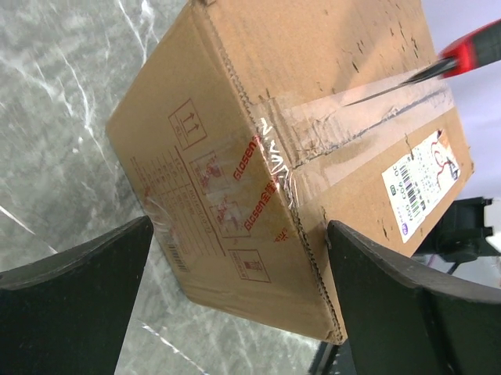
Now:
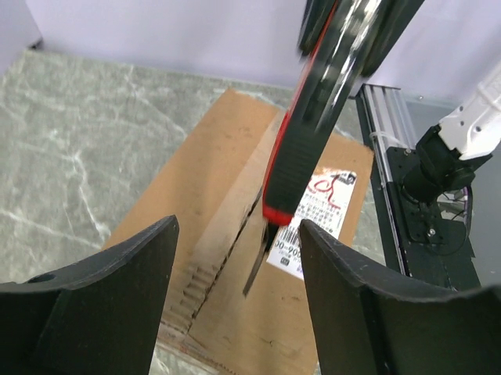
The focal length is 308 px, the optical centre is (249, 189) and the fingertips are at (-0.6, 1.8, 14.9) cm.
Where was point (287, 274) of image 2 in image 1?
[389, 204]
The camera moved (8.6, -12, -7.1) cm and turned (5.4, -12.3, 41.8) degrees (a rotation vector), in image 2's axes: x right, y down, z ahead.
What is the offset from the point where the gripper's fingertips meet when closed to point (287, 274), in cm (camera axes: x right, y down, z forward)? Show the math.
Same point in image 1: (389, 204)
Lens distortion: small
Without the rotation = (389, 204) rotated by (-5.4, 12.3, -41.8) degrees = (452, 100)
Parallax in y = 100 - 274 = -174 px
Pixels from centre = 100 - 189 = -89 px
Depth = (focal length * move down - pixels from centre * move ahead) / parallax = (308 * (-12) - (-89) * (-7.1)) / (-174) = (-3696 - 631.9) / (-174) = -4327.9 / (-174) = 24.9 cm
Right of the camera = (x - centre x) * depth / focal length = (287 - 249) * 24.9 / 308 = 3.1 cm
Down from the camera = (y - centre y) * depth / focal length = (274 - 189) * 24.9 / 308 = 6.9 cm
Offset = (right, down, depth) - fingertips = (3.1, 6.9, 24.9) - (-0.6, 1.8, 14.9) = (3.7, 5.1, 10.0) cm
If I closed now, would that point be between the fingertips? no
